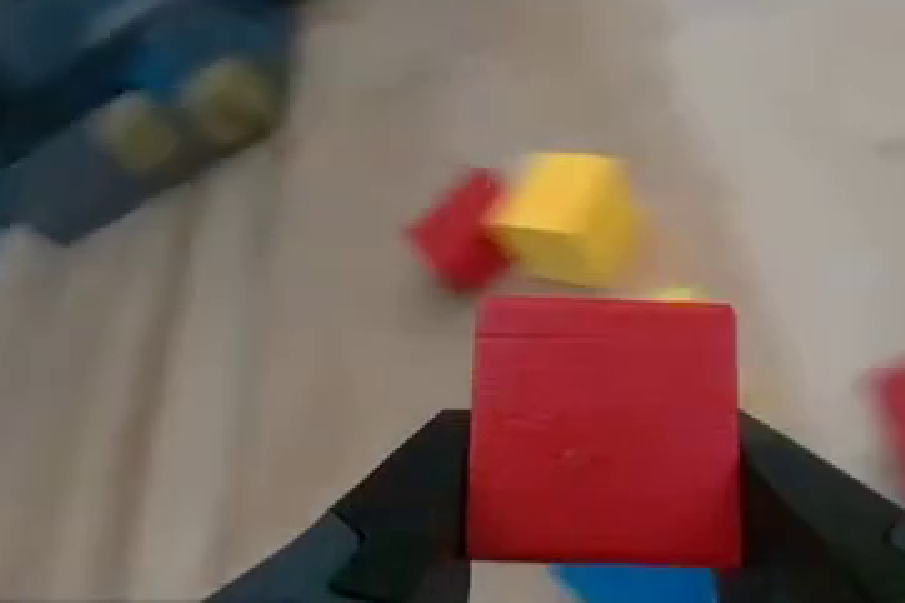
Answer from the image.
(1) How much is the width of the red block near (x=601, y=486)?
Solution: about 29 mm
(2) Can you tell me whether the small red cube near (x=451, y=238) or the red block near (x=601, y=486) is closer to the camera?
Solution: the red block
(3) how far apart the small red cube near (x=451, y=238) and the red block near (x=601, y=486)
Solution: about 192 mm
